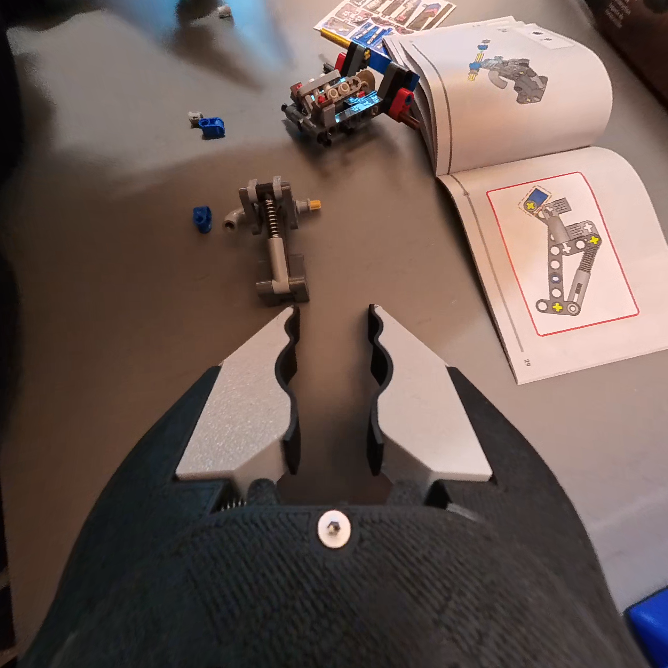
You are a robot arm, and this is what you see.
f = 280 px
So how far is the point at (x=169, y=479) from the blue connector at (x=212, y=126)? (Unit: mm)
216

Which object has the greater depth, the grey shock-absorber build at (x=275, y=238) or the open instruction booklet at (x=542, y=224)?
open instruction booklet

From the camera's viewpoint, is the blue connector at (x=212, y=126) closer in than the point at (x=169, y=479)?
No.

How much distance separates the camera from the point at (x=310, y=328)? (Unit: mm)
154

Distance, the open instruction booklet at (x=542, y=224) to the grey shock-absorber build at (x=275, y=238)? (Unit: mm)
148

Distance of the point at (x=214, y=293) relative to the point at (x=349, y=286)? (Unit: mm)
78

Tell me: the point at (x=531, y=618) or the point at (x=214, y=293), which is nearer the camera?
point at (x=531, y=618)

